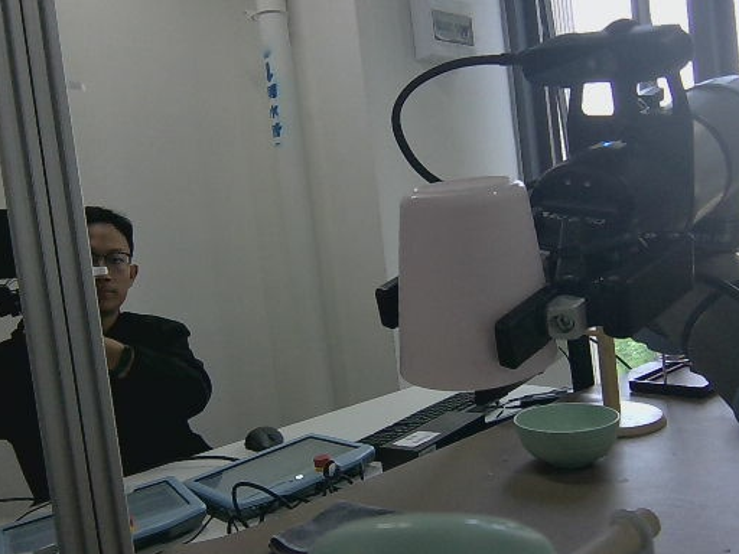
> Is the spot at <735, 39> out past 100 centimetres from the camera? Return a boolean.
true
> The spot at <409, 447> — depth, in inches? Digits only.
43.9
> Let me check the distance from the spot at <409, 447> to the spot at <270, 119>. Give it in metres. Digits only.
1.972
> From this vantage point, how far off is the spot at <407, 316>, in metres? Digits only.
0.301
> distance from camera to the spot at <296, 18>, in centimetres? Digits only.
271.2
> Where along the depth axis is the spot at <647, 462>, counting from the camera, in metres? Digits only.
0.820
